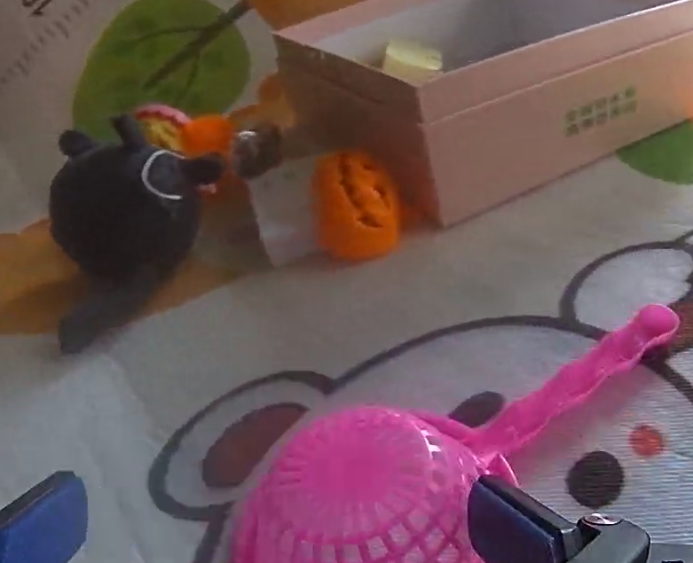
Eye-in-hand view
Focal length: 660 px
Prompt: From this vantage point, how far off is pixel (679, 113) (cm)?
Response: 32.9 centimetres

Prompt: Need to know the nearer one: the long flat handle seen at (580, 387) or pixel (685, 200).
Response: the long flat handle seen at (580, 387)

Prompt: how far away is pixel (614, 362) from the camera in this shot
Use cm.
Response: 20.5 centimetres

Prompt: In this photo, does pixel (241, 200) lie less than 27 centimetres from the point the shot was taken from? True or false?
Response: false

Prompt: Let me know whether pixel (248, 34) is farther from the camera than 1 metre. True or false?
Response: false

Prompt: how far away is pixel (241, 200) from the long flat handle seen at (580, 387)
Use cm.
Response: 23.5 centimetres

